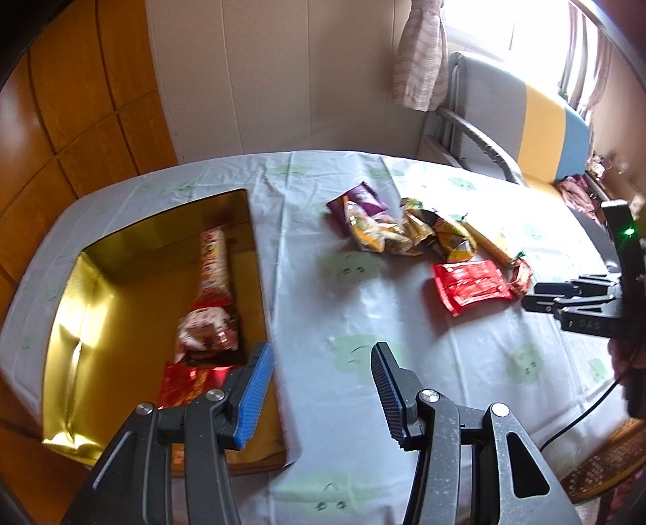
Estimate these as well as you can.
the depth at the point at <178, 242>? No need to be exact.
29 centimetres
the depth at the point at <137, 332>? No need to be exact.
21 centimetres
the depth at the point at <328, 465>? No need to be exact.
15 centimetres
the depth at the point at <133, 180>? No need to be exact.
42 centimetres
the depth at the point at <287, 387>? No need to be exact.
18 centimetres
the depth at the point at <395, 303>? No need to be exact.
23 centimetres
